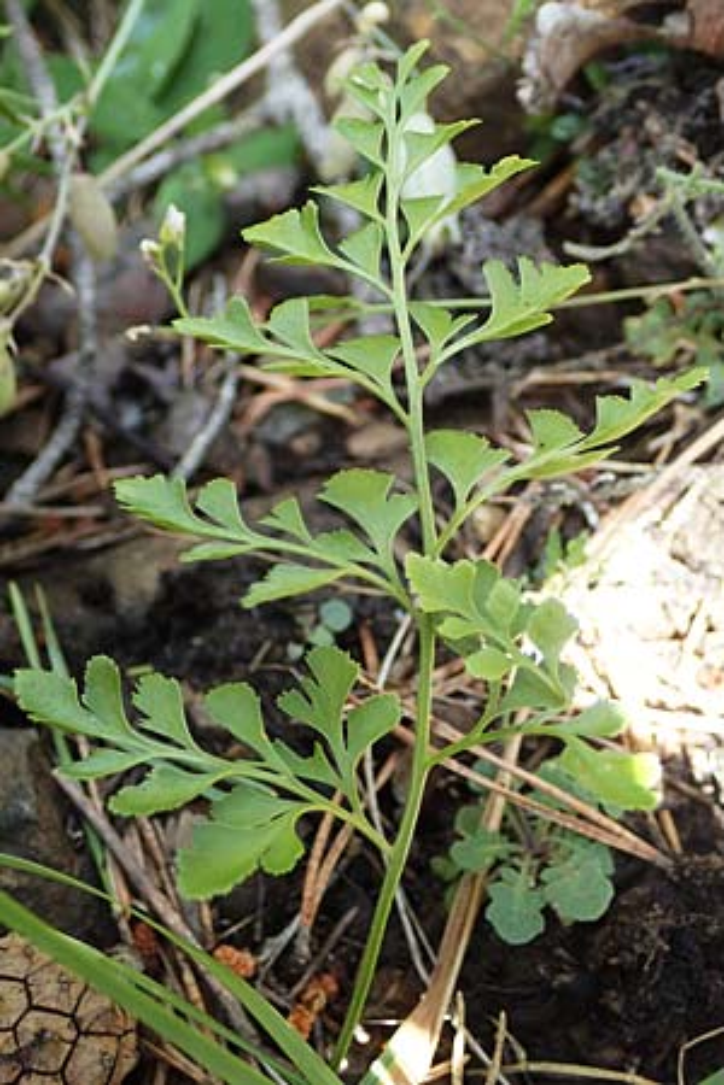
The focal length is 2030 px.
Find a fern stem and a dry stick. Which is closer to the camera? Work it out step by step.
Fern stem: at (421, 623), depth ≈ 16.6 cm
Dry stick: at (150, 895), depth ≈ 18.8 cm
Depths: 16.6 < 18.8
Answer: fern stem
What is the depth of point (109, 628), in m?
0.219
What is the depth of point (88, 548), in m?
0.231
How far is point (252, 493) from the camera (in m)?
0.238
